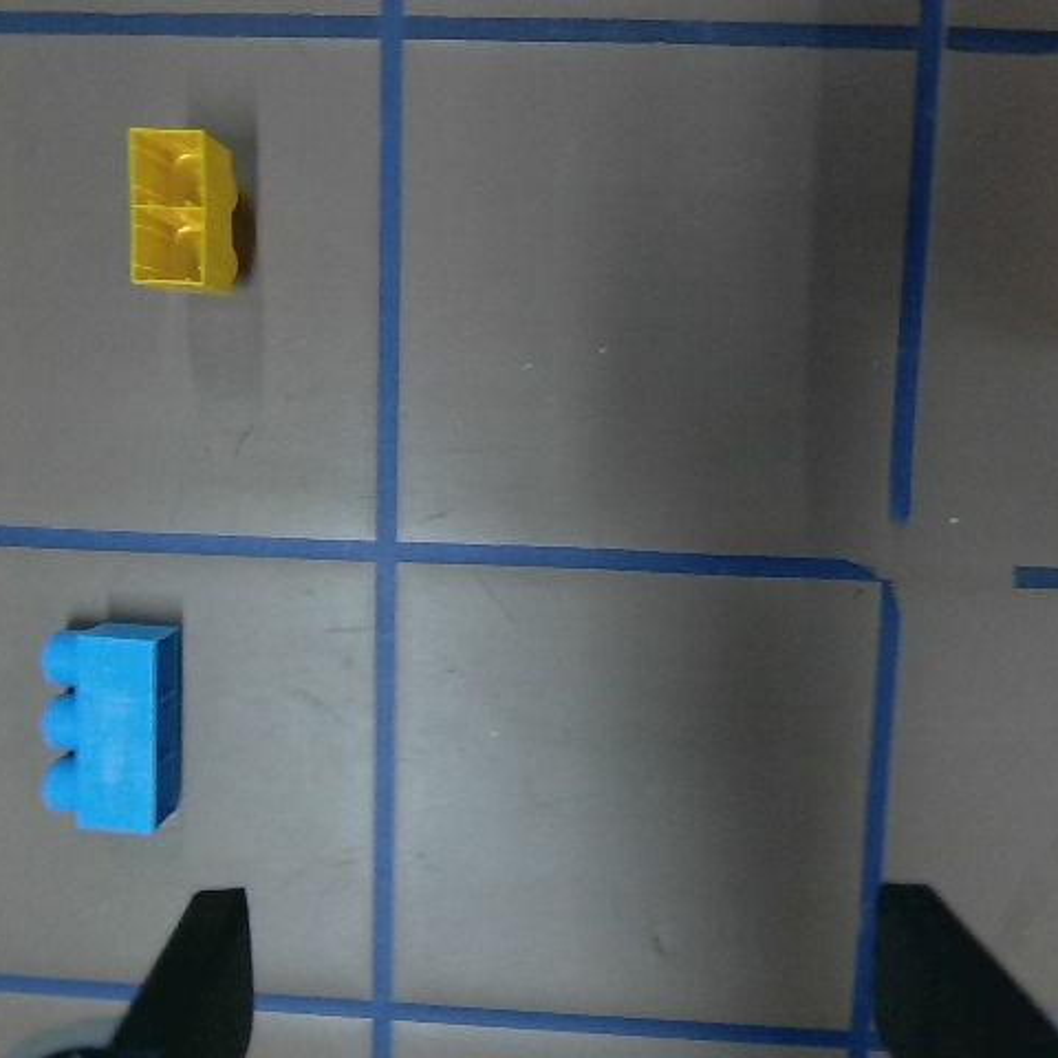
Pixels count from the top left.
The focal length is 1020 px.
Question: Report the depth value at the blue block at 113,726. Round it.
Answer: about 47 cm

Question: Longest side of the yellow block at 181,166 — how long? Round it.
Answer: about 7 cm

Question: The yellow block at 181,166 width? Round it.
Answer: about 4 cm

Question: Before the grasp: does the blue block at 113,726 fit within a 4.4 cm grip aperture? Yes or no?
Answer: no

